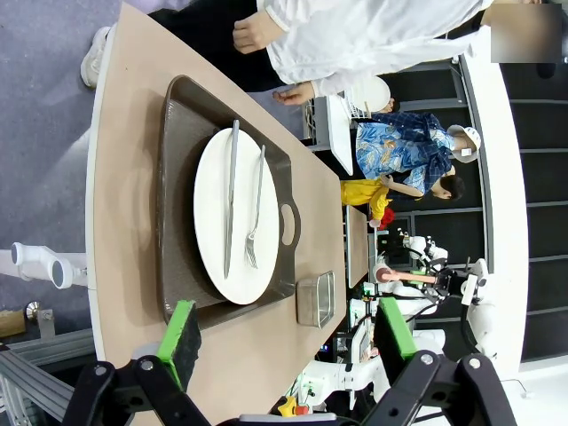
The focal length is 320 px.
Prompt: From the camera, how far is the surface at (427, 141)? Tell me briefly.
Response: From the lens, the surface at (427, 141) is about 188 centimetres away.

Prompt: distance from camera to the surface at (461, 215)? Tell me briefly.
Response: In this image, the depth of the surface at (461, 215) is roughly 415 centimetres.

Prompt: The surface at (294, 247) is less than 110 centimetres from camera, true? Answer yes or no.
Response: Yes.

Prompt: Give me the range from the camera to the surface at (354, 320). Tell me briefly.
Response: Relative to the camera, the surface at (354, 320) sits at a depth of 221 centimetres.

